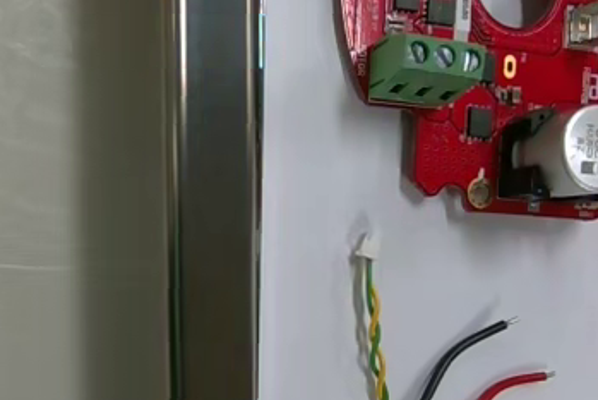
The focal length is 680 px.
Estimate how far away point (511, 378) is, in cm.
15.3
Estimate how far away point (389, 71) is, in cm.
12.5
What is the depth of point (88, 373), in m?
0.115
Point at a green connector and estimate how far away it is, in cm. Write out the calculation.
Position in the image: (401, 69)
Opposite edges: (422, 105), (430, 38)
Apparent span = sqrt((430 - 422)^2 + (105 - 38)^2) = 67 px
Physical span ≈ 1.3 cm
Distance from the camera = focal length * physical span / apparent span = 680 * 1.3 / 67 = 13.2 cm
